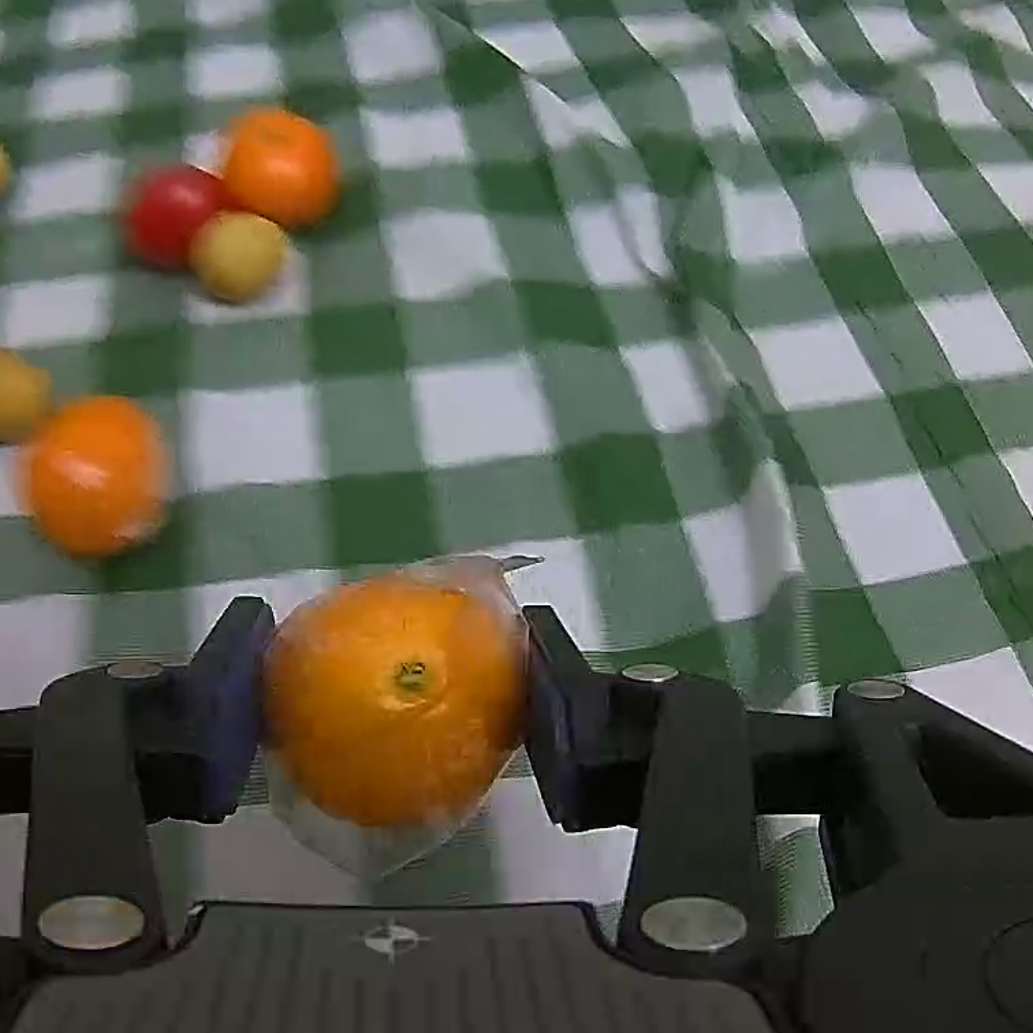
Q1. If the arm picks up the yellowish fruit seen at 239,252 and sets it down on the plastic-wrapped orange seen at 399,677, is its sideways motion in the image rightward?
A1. yes

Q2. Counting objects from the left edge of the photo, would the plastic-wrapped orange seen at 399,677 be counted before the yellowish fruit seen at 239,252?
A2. no

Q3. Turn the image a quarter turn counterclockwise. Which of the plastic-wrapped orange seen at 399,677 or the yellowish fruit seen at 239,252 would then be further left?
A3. the yellowish fruit

